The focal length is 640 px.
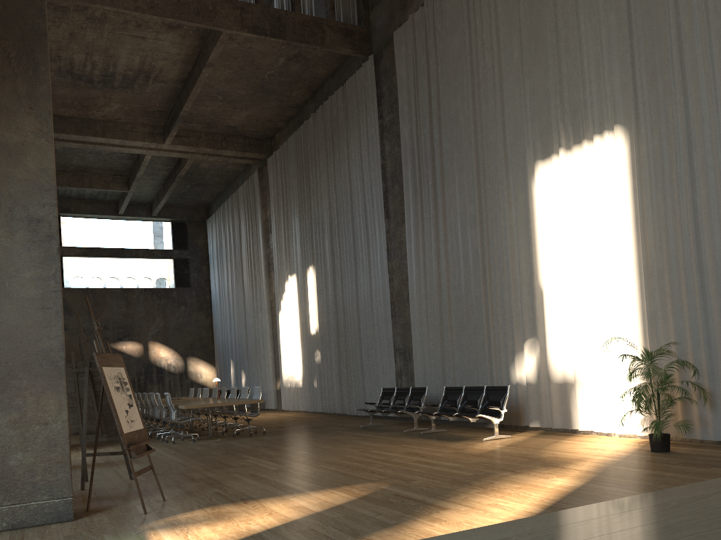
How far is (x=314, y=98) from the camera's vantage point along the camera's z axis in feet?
63.9

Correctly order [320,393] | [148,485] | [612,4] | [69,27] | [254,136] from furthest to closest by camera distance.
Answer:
[254,136] → [320,393] → [69,27] → [612,4] → [148,485]

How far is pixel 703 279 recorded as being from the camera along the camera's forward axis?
805 cm

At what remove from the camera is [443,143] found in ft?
43.6

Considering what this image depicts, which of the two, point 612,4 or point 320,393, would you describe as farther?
point 320,393

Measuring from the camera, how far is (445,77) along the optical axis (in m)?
13.2

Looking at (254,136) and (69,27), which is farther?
(254,136)

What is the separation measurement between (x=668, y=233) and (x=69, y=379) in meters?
7.87

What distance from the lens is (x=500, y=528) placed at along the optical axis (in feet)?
10.5

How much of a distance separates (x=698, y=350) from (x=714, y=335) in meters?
0.26

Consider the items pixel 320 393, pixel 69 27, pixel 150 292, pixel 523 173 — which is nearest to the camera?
pixel 523 173

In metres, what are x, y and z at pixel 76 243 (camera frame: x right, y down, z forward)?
(-24.02, -2.18, 54.80)

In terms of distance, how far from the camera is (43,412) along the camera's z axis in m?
5.65

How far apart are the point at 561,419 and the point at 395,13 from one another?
394 inches

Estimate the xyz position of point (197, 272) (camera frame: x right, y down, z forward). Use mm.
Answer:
(-7666, 142, 30392)

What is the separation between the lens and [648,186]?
8876 mm

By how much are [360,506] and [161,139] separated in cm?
1792

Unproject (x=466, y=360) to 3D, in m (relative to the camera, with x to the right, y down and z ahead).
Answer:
(2.06, 1.75, 12.30)

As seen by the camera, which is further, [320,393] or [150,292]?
[150,292]

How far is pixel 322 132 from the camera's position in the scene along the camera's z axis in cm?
1845

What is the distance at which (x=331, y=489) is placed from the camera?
6386 mm

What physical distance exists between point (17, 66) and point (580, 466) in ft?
22.5

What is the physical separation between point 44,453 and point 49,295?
1.43m
